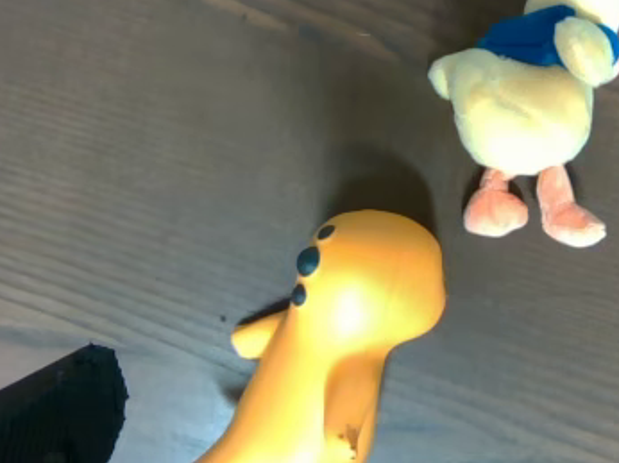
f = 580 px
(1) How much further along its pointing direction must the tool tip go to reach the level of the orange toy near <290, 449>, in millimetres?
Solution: 81 millimetres
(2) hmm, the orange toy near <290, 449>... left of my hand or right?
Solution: Left
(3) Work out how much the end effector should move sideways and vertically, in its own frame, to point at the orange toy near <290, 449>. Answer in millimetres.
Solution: Left by 37 millimetres / down by 120 millimetres
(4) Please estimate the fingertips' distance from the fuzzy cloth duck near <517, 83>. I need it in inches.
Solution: 7.3 inches
